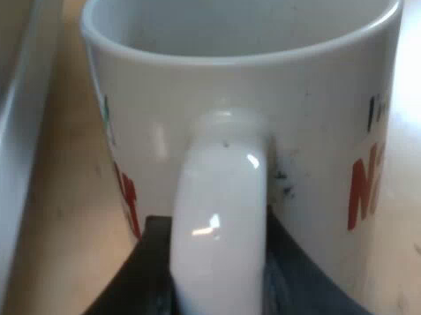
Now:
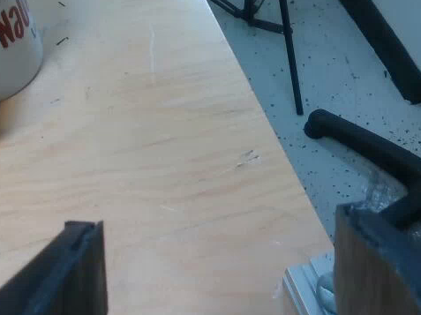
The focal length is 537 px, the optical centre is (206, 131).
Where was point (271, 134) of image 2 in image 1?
out of view
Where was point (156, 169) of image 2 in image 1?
out of view
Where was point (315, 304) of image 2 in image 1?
out of view
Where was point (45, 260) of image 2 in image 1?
on the gripper
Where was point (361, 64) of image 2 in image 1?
out of view
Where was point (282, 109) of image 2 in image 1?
out of view
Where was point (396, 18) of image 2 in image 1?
out of view
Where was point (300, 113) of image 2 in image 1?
out of view
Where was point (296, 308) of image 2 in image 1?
out of view
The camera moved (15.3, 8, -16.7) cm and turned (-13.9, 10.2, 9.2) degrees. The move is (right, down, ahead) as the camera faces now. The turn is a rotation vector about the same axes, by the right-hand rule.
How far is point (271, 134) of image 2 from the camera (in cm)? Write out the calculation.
Match in image 1: out of view, so can't triangulate
Depth: about 33.6 cm
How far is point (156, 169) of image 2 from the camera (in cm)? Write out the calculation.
Match in image 1: out of view, so can't triangulate
Depth: about 32.2 cm
